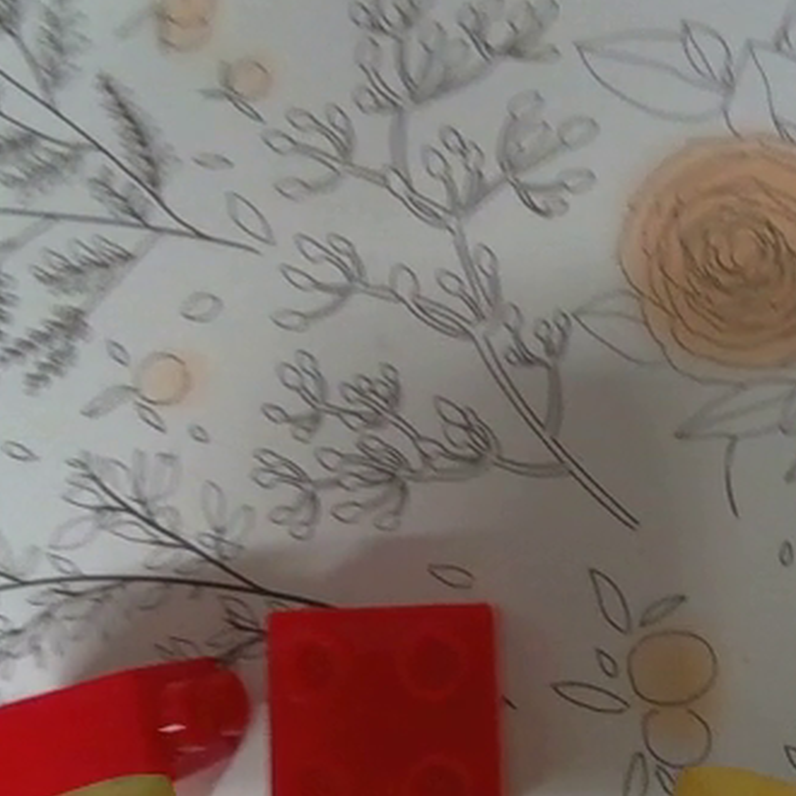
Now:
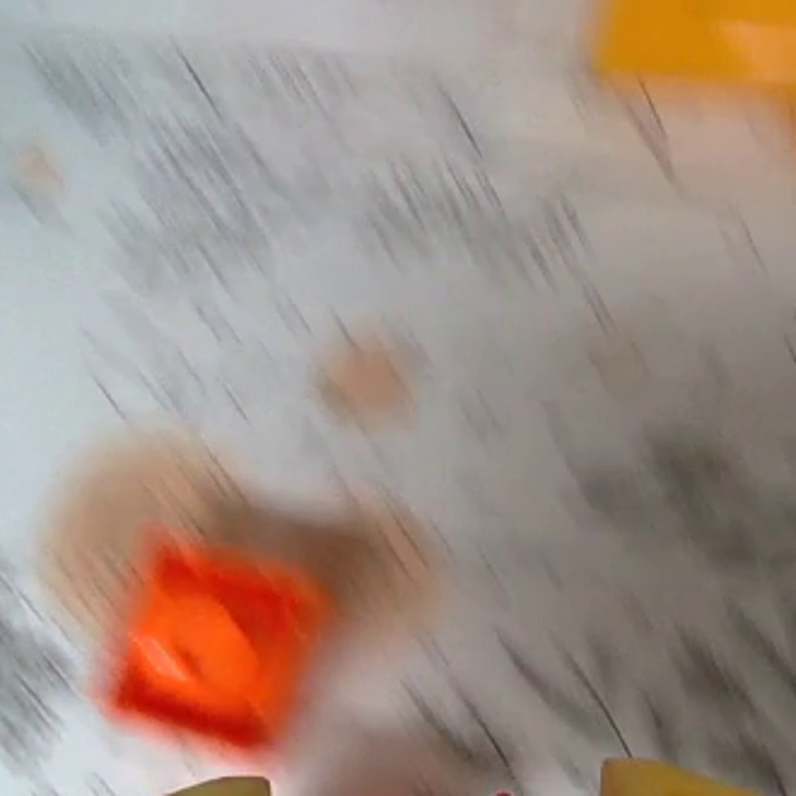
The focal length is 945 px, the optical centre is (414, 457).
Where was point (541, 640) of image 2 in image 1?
out of view
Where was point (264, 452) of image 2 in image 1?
out of view
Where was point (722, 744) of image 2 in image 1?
out of view
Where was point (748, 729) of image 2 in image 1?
out of view
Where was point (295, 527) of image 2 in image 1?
out of view
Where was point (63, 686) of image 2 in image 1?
out of view
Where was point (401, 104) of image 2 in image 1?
out of view
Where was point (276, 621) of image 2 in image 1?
out of view
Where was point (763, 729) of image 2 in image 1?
out of view
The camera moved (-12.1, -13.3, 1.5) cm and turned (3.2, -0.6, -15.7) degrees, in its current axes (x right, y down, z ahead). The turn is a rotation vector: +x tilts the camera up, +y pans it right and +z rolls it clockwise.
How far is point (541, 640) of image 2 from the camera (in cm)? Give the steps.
In image 1: out of view, so can't triangulate
Estimated depth: about 17.2 cm
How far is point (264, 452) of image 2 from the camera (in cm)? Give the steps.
In image 1: out of view, so can't triangulate
Estimated depth: about 18.5 cm
